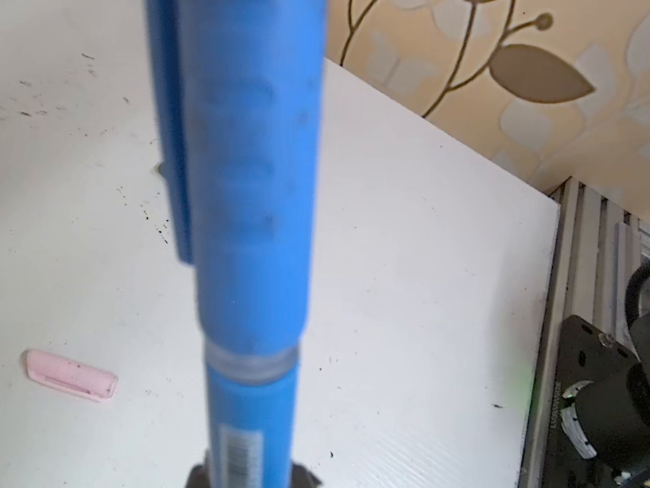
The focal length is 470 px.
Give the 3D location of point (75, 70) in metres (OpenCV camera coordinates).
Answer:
(-0.246, -0.160, 0.422)

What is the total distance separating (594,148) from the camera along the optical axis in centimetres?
61.3

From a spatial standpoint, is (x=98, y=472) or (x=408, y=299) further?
(x=408, y=299)

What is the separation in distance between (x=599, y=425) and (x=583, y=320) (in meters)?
0.121

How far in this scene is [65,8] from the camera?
1.519 feet

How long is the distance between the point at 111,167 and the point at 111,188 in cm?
2.1

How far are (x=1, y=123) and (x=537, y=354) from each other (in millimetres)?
506

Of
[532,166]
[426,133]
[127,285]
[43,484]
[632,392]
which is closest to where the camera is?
[43,484]

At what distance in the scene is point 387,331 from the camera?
40.5cm

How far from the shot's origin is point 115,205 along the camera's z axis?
36.4 cm

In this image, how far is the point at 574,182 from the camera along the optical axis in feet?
2.082

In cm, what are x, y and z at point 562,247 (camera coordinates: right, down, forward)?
(24.8, 0.2, 55.4)

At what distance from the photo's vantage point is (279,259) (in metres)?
0.044

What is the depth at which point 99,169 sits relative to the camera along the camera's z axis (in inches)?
14.73

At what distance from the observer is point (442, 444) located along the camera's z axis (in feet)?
1.216

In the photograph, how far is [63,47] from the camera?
43.3cm

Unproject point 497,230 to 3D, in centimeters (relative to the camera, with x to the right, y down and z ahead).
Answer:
(17.4, -1.5, 52.8)

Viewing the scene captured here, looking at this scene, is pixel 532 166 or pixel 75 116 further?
pixel 532 166

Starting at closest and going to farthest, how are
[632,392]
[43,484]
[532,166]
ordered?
[43,484], [632,392], [532,166]

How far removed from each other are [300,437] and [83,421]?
0.144m

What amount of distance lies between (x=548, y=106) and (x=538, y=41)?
75mm

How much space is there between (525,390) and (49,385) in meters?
0.371
